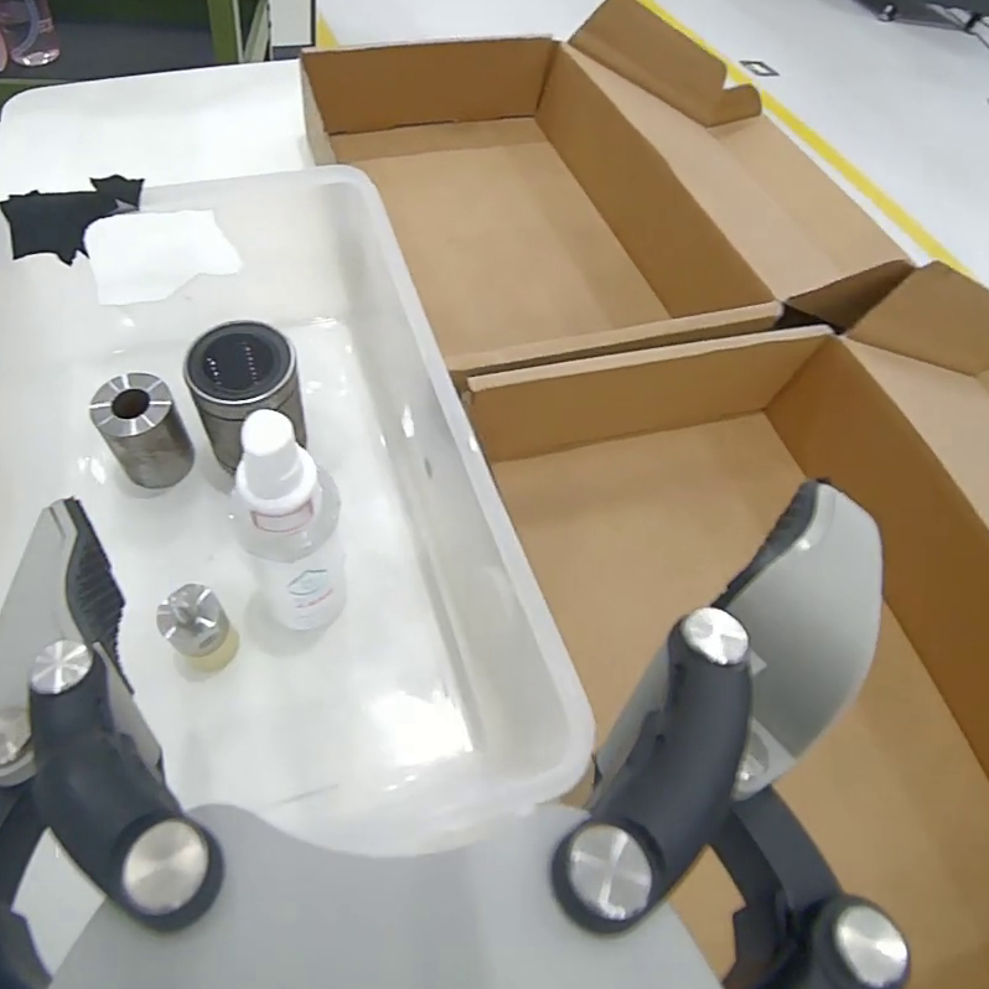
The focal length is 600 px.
### Camera-to-white-capped bottle range (centimeters)? No need to be exact.
The white-capped bottle is at a depth of 19 cm.

### Give your best guess for how wide the grey metal cylinder at x=134, y=415 is. In centimeters, please. No need to be exact.
Side to side, the width of the grey metal cylinder at x=134, y=415 is about 3 cm.

### From the image, estimate how long the grey metal cylinder at x=134, y=415 really is. In centimeters, please. No need to be exact.
The real-world length of the grey metal cylinder at x=134, y=415 comes to approximately 6 cm.

### What distance separates the grey metal cylinder at x=134, y=415 from the camera (centimeters)? No need to be exact.
The image puts the grey metal cylinder at x=134, y=415 at a depth of 30 cm.

